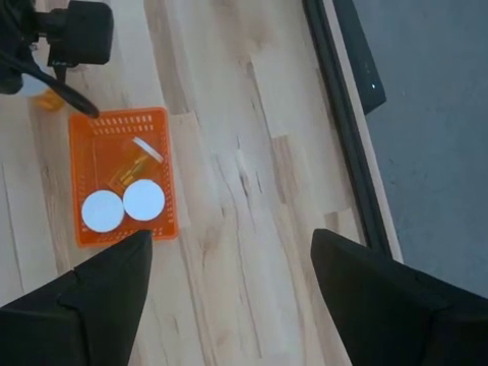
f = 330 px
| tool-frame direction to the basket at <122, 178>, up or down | down |
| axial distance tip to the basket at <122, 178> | 30.0 cm |
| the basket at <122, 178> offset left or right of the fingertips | left 10.9 cm |
